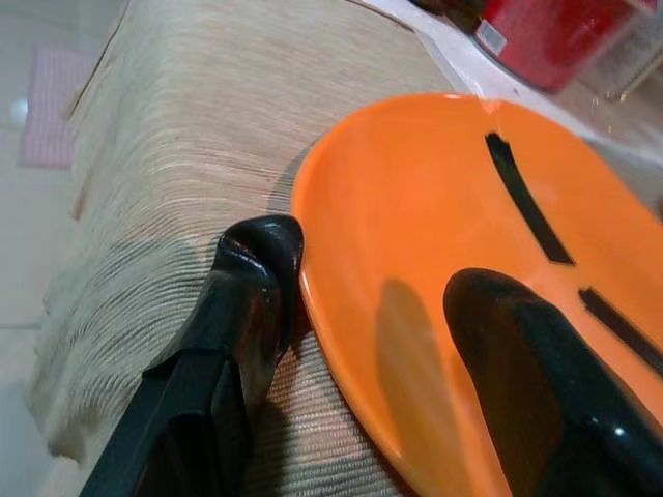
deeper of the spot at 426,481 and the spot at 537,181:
The spot at 537,181
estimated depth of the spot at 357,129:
164 mm
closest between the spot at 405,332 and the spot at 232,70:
The spot at 405,332
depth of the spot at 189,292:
101 mm
